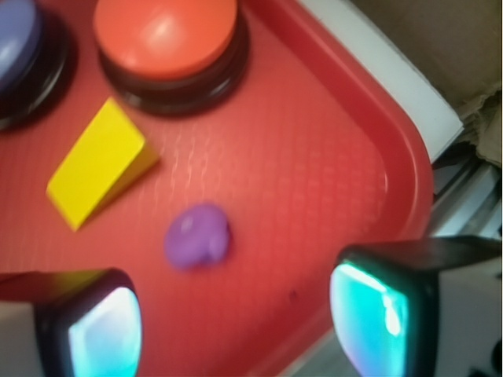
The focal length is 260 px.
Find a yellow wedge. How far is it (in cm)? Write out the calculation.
Position in the image: (101, 173)
Opposite edges: (75, 143), (119, 194)
Size in pixels = √((119 − 75)² + (194 − 143)²) = 67 px
Physical size ≈ 3.4 cm
Distance from the camera = focal length × physical size / size in pixels = 260 × 3.4 / 67 = 13.2 cm
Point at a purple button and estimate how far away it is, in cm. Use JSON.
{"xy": [15, 43], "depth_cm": 12.1}
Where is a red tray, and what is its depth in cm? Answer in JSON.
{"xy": [330, 157], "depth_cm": 15.0}
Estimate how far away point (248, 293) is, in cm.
13.7
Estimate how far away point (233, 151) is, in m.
0.15
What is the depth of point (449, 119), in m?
0.16
